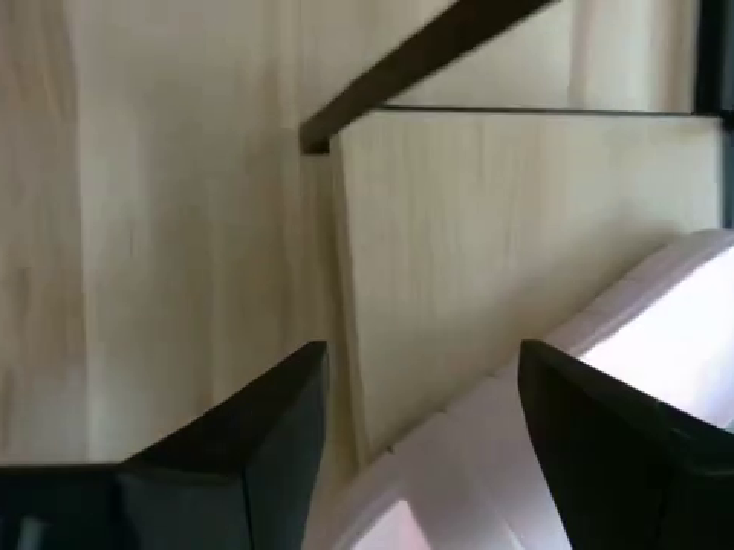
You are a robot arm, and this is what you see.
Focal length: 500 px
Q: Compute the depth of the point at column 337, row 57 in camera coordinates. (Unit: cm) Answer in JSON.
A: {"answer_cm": 20.7}
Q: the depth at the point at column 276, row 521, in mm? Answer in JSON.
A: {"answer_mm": 70}
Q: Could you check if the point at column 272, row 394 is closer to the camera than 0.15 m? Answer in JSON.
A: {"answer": true}
